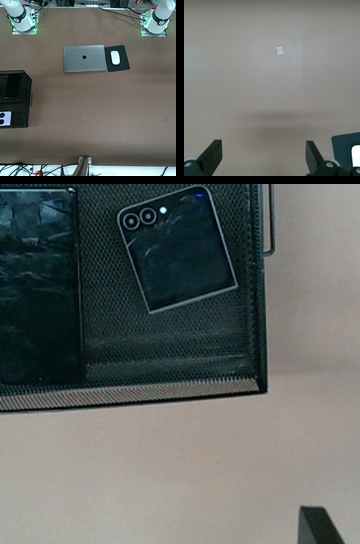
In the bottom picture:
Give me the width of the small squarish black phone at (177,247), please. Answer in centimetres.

8 centimetres.

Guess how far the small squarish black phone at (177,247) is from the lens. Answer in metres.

0.41 metres.

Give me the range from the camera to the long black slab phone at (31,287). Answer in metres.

0.41 metres.

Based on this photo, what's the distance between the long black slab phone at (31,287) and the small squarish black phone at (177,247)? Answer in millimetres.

119 millimetres.

